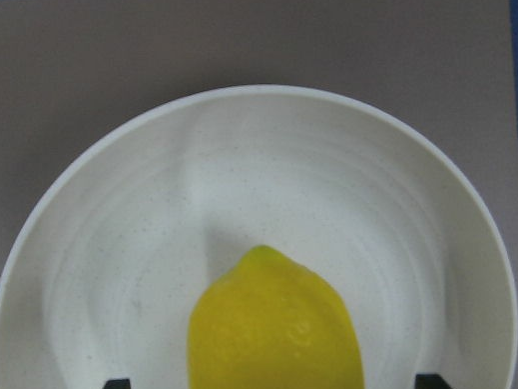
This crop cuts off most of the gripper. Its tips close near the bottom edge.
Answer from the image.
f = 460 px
The distance separating the bowl at (307, 173) from the fingertips is 8.2 cm.
From the fingertips, the distance to the lemon at (276, 381) comes to 2.5 cm.
